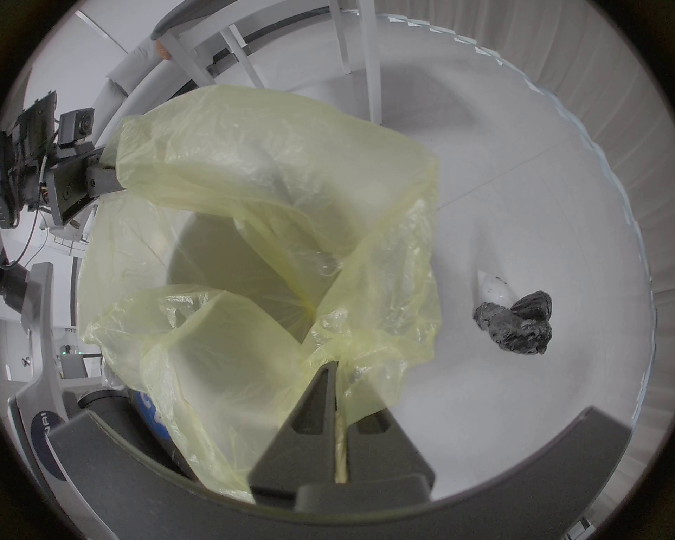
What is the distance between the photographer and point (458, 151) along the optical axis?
353 mm

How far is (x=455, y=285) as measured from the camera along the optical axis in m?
0.317

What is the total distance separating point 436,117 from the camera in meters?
0.380

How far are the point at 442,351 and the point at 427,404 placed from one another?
117mm

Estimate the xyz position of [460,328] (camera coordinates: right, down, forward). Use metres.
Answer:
(0.239, 0.112, 0.302)

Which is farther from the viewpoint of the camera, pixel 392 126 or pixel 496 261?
pixel 392 126

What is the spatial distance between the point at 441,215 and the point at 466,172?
5.74 inches

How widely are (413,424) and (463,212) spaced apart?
0.460 meters

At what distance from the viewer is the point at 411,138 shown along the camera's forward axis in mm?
383

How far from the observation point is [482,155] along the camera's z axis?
33.9 centimetres

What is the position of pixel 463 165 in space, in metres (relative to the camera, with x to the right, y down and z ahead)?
(0.303, -0.253, 0.346)

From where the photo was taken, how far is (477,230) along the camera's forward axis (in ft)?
1.053

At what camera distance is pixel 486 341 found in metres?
0.286

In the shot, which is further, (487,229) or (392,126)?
(392,126)

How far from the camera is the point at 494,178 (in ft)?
1.067

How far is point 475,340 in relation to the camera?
0.292m

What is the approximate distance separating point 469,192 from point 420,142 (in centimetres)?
17.7

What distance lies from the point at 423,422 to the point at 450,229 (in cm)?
40.2

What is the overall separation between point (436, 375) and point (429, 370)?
20 millimetres

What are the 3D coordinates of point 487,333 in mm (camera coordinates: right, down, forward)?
(300, 125, 288)
